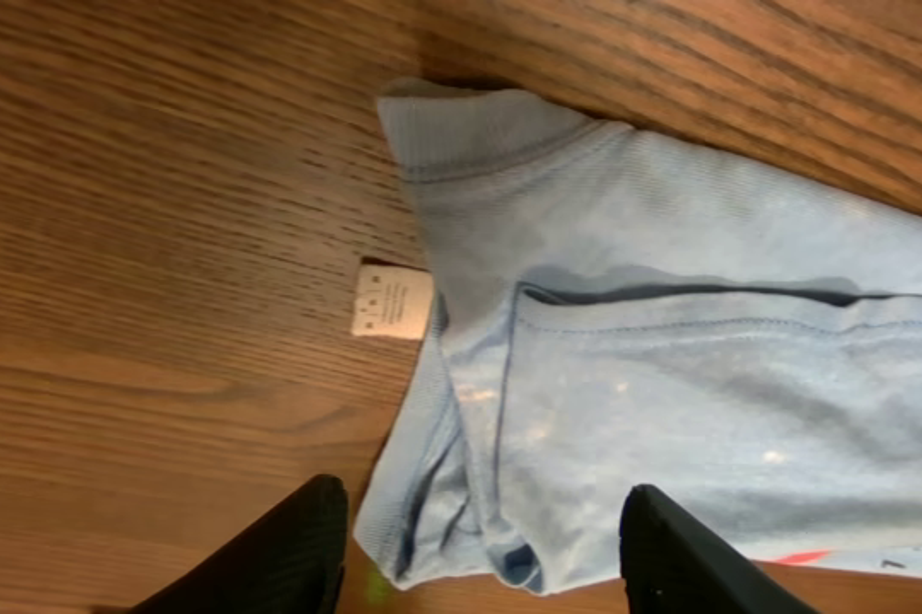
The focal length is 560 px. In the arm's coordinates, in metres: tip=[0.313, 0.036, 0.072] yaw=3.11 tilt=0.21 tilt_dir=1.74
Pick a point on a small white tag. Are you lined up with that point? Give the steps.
Small white tag: at (393, 301)
Where the gripper would land: (475, 252)
Error right in the image ~ -0.025 m
Error up in the image ~ -0.018 m
Image right, in the arm's axes = (cos(yaw), sin(yaw)) = (cos(3.11), sin(3.11)) = (-1.000, 0.032)
Image up, in the arm's axes = (-sin(yaw), cos(yaw)) = (-0.032, -1.000)
Move = error right * image right + error up * image up = -0.025 * (-1.000, 0.032) + (-0.018) * (-0.032, -1.000) = (0.026, 0.017) m
Target = tip + move = (0.313, 0.036) + (0.026, 0.017) = (0.339, 0.053) m
Distance to move = sqrt(0.026**2 + 0.017**2) = 0.031 m
Lined up (within 0.02 m)? 0.031 >= 0.02, so no
